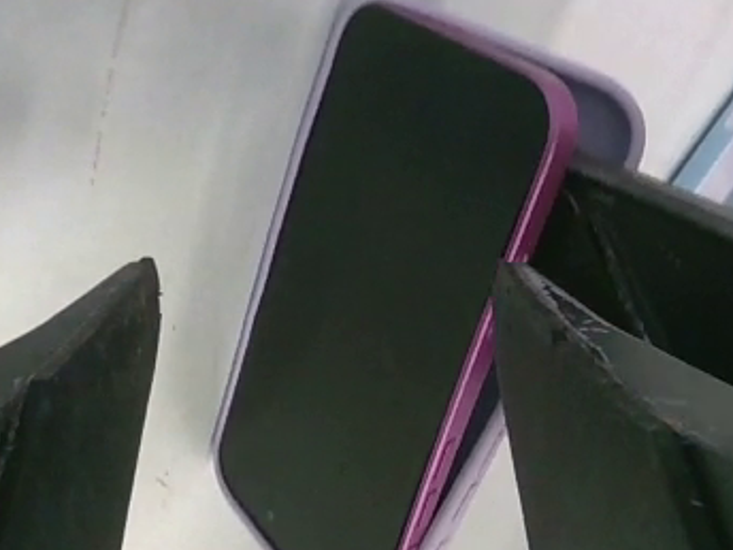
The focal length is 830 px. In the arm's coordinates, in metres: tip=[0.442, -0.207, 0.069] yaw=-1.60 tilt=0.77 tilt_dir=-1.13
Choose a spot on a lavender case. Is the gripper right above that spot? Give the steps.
Lavender case: at (608, 114)
Going straight down, the gripper lands at: (161, 162)
Offset right in the picture ≈ 0.068 m
Offset up in the picture ≈ 0.015 m
Picture right, in the arm's axes = (cos(yaw), sin(yaw)) = (cos(-1.60), sin(-1.60)) = (-0.029, -1.000)
Picture up, in the arm's axes = (-sin(yaw), cos(yaw)) = (1.000, -0.029)
Move = offset right · picture right + offset up · picture up = 0.068 · (-0.029, -1.000) + 0.015 · (1.000, -0.029) = (0.013, -0.068) m
Target = tip + move = (0.442, -0.207) + (0.013, -0.068) = (0.455, -0.275) m
Distance to move = √(0.013² + (-0.068)²) = 0.069 m
Lined up (within 0.02 m)? 0.069 ≥ 0.02, so no
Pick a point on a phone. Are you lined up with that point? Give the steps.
Phone: at (437, 139)
Going straight down, the gripper lands at: (161, 162)
Offset right in the picture ≈ 0.042 m
Offset up in the picture ≈ 0.009 m
Picture right, in the arm's axes = (cos(yaw), sin(yaw)) = (cos(-1.60), sin(-1.60)) = (-0.029, -1.000)
Picture up, in the arm's axes = (-sin(yaw), cos(yaw)) = (1.000, -0.029)
Move = offset right · picture right + offset up · picture up = 0.042 · (-0.029, -1.000) + 0.009 · (1.000, -0.029) = (0.008, -0.042) m
Target = tip + move = (0.442, -0.207) + (0.008, -0.042) = (0.450, -0.249) m
Distance to move = √(0.008² + (-0.042)²) = 0.043 m
Lined up (within 0.02 m)? 0.043 ≥ 0.02, so no
